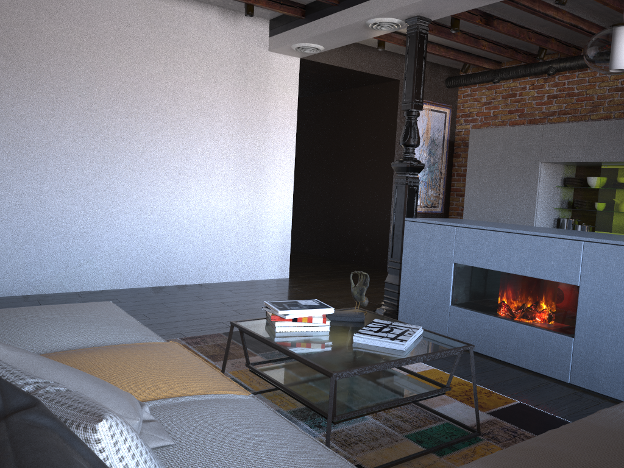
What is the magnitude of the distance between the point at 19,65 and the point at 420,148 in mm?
4610

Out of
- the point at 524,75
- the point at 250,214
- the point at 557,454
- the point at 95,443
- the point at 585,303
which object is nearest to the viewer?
the point at 95,443

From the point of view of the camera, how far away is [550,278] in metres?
3.12

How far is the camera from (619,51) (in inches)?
112

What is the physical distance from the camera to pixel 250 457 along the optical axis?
1.23 metres

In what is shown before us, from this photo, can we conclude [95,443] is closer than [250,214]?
Yes

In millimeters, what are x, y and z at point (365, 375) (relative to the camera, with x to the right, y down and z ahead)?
(246, 627, 2465)

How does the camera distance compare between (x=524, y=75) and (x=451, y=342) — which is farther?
(x=524, y=75)

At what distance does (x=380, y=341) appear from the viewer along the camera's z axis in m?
2.19

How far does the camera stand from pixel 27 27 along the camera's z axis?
434 cm

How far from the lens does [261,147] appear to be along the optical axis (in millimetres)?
5701

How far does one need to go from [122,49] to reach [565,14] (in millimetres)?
3958

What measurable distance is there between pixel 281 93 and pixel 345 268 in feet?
8.00

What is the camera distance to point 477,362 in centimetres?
338

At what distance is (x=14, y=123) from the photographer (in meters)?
4.37

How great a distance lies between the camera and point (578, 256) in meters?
2.99

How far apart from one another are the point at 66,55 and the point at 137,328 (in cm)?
312

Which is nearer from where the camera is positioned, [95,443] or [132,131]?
[95,443]

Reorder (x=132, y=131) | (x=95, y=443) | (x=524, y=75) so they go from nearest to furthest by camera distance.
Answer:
(x=95, y=443) < (x=132, y=131) < (x=524, y=75)

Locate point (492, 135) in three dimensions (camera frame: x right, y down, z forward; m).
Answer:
(2.05, -1.15, 6.12)

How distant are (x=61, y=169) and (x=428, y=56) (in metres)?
4.52

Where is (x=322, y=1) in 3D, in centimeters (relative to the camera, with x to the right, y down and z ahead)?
(9, -201, 460)

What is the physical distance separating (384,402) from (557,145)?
4.31 m
